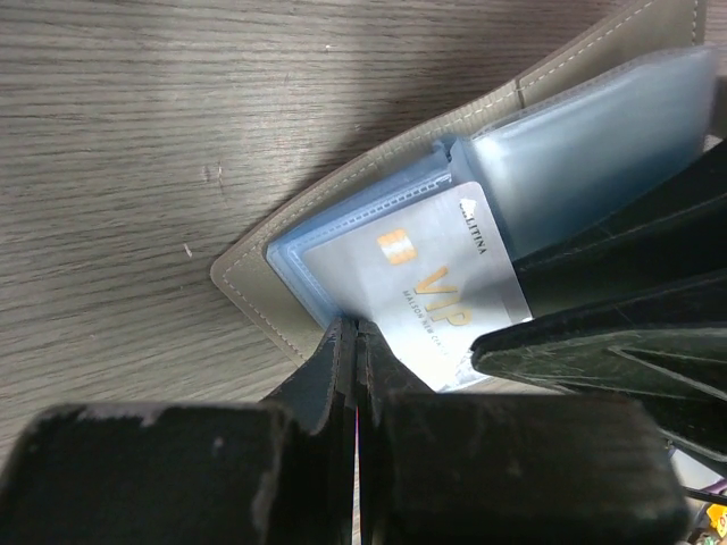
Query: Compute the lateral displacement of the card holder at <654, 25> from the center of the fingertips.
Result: Around 8.4 cm to the right.
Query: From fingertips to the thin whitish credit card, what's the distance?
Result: Roughly 3.4 cm.
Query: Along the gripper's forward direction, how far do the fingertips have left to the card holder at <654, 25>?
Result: 4.9 cm or so.
